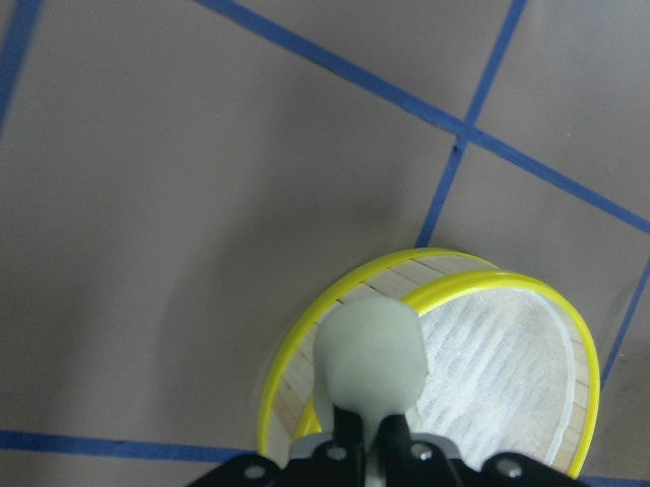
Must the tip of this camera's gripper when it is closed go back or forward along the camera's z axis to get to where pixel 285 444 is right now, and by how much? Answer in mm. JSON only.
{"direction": "forward", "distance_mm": 87}

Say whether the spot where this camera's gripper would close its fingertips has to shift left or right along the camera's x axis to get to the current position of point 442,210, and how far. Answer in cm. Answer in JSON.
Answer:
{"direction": "right", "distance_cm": 6.3}

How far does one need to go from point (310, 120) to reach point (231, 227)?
7.4 centimetres

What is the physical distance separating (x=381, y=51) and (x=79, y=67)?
0.517 feet

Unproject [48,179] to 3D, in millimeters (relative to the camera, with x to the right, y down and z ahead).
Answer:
(-130, -29, 217)

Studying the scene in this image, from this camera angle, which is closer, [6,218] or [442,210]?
[6,218]

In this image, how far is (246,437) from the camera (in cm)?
28.6

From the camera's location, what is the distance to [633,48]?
352 millimetres

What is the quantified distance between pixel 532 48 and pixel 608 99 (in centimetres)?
8.7

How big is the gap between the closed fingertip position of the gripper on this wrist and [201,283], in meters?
0.13

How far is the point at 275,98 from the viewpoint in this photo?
0.25 metres

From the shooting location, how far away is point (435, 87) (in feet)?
0.95

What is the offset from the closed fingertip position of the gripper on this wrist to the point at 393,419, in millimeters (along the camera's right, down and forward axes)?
(6, -8, -28)

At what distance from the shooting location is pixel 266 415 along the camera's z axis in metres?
0.28

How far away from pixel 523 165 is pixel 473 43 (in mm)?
92

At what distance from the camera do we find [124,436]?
0.26 meters

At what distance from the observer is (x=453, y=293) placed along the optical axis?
24.6cm

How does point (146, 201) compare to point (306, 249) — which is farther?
point (306, 249)

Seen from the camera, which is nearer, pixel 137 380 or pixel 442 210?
pixel 137 380

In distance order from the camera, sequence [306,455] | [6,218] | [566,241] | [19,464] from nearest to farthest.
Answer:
[306,455]
[6,218]
[19,464]
[566,241]

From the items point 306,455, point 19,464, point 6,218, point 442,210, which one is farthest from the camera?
point 442,210

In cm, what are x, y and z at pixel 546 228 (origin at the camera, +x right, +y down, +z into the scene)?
(16.4, -1.0, 35.3)

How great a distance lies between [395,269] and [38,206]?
189mm

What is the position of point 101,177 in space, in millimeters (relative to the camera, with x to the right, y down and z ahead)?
(-110, -32, 226)

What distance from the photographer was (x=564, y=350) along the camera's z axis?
318 millimetres

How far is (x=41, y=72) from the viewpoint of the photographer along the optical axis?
20.8cm

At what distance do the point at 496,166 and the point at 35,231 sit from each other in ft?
0.90
